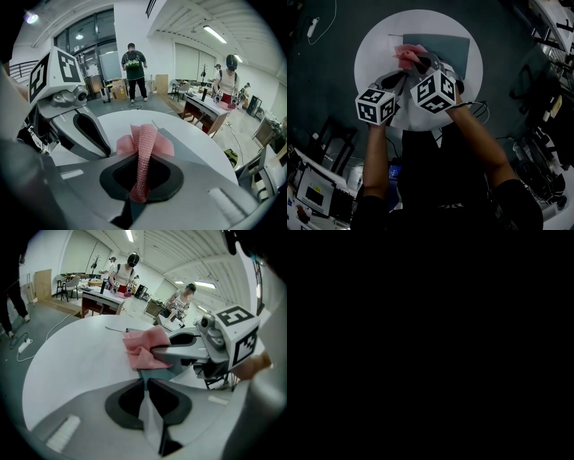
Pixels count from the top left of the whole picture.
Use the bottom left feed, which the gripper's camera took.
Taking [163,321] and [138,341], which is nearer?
[138,341]

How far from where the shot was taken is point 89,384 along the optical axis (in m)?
0.07

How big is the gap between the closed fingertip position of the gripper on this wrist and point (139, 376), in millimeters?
23

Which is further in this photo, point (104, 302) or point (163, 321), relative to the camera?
point (163, 321)

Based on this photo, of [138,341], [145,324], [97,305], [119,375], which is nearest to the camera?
[119,375]

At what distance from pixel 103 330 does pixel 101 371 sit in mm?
98

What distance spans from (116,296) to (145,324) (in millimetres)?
945

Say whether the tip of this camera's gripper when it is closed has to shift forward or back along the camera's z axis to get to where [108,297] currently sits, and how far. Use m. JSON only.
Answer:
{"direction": "forward", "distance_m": 0.594}

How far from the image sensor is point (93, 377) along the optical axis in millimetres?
83

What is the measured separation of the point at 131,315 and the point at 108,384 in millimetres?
2623

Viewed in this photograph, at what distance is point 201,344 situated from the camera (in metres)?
0.10

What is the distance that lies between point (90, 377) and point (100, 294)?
102.5 cm

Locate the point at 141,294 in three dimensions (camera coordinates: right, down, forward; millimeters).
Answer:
(-314, -3931, 4602)

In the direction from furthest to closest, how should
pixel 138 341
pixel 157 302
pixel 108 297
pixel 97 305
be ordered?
pixel 157 302 > pixel 97 305 > pixel 108 297 > pixel 138 341

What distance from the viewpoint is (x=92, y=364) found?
9.5cm

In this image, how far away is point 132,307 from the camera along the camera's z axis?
2930 millimetres

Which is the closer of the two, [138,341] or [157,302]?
[138,341]

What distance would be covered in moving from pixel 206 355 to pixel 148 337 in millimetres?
101

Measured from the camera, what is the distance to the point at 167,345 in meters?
0.13

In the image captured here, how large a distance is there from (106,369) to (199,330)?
7.58 inches

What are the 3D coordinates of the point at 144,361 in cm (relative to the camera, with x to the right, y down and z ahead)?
(-0.1, 3.0, 11.8)

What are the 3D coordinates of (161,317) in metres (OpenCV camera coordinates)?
(0.326, -0.522, 1.253)

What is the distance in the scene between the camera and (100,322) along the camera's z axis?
6.22 inches

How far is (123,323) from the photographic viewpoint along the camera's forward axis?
202 millimetres

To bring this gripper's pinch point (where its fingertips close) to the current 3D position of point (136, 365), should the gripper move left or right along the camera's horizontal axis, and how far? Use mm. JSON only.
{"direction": "left", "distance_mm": 25}

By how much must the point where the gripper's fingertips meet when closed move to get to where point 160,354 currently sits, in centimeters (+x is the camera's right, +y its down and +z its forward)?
(2.1, -3.4, 1.3)

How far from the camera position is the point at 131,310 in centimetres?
269.2
